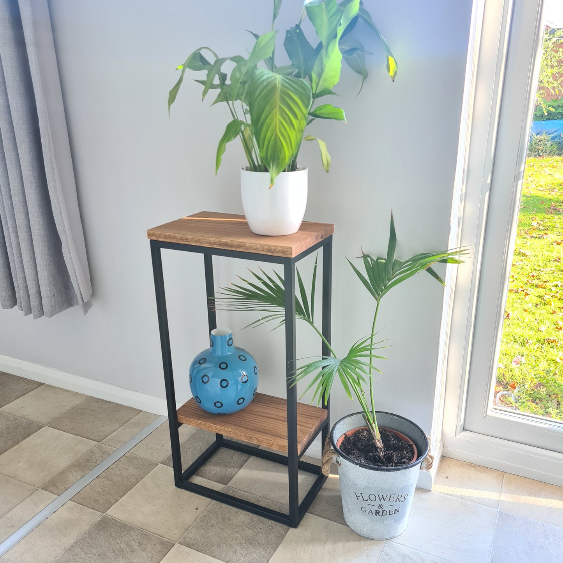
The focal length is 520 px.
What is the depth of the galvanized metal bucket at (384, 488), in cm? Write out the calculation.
Opposite edges: (379, 411), (379, 539)
Physical span ≈ 35.4 cm
Apparent span = 539 - 411 = 128 px
Depth = focal length * physical span / apparent span = 520 * 35.4 / 128 = 143.8 cm
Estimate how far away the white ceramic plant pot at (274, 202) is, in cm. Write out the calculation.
Opposite edges: (268, 172), (268, 236)
Physical span ≈ 15.7 cm
Apparent span = 236 - 172 = 64 px
Depth = focal length * physical span / apparent span = 520 * 15.7 / 64 = 127.6 cm
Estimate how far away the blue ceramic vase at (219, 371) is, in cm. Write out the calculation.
Opposite edges: (223, 329), (223, 414)
Physical span ≈ 25.5 cm
Apparent span = 414 - 329 = 85 px
Depth = focal length * physical span / apparent span = 520 * 25.5 / 85 = 156.0 cm
